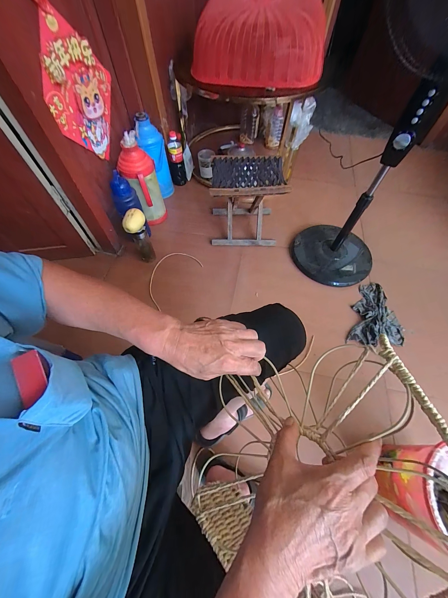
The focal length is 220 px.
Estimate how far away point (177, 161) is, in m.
1.155
